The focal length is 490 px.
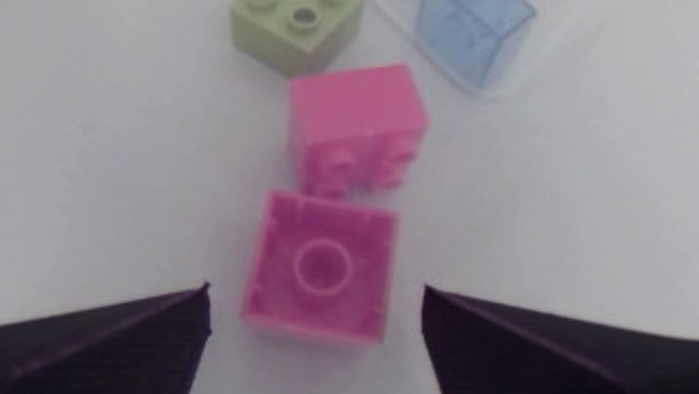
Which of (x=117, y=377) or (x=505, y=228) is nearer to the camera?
(x=117, y=377)

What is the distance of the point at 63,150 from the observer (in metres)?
0.137

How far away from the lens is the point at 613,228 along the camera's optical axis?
14.8cm

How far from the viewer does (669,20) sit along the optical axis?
0.200 m

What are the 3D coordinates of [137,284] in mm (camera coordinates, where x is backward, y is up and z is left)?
(-124, -25, 57)

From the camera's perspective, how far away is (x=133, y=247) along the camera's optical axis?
12.8 cm

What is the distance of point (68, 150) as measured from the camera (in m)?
0.137

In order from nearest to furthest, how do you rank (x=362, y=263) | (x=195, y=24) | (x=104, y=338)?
(x=104, y=338), (x=362, y=263), (x=195, y=24)

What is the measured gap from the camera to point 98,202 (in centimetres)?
13.2

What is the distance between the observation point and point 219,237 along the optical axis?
0.133 meters

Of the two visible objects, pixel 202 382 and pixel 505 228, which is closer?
pixel 202 382

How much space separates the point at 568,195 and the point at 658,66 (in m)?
0.094

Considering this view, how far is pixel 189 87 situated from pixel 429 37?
0.082 metres

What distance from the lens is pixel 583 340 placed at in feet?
0.215

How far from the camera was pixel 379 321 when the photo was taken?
0.348 feet

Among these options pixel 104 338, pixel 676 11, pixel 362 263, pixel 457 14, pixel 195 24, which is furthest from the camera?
pixel 676 11

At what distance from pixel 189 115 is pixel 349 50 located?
58mm

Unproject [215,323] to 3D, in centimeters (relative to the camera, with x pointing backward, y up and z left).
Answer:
(-12.3, -3.4, 3.5)

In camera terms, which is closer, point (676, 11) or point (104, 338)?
point (104, 338)

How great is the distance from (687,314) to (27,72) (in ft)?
0.818

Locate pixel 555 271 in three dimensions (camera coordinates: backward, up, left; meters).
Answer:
(-0.140, -0.023, -0.063)

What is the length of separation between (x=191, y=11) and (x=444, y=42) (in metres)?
0.091

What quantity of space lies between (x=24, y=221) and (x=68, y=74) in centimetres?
5.5
